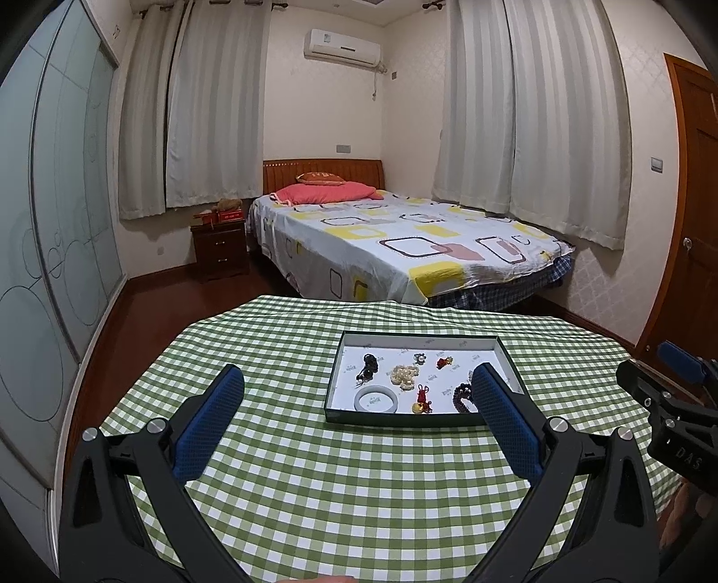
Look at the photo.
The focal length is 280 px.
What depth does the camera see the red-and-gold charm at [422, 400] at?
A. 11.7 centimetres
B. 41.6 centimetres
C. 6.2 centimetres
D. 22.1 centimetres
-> B. 41.6 centimetres
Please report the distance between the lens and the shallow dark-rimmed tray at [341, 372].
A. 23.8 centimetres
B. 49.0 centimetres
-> B. 49.0 centimetres
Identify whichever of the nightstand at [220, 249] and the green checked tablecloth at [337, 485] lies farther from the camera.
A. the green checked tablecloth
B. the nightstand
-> B. the nightstand
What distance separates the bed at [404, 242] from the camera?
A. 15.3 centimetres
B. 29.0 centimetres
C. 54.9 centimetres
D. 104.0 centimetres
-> D. 104.0 centimetres
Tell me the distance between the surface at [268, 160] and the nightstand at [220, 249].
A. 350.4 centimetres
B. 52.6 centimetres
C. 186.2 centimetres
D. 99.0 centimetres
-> D. 99.0 centimetres
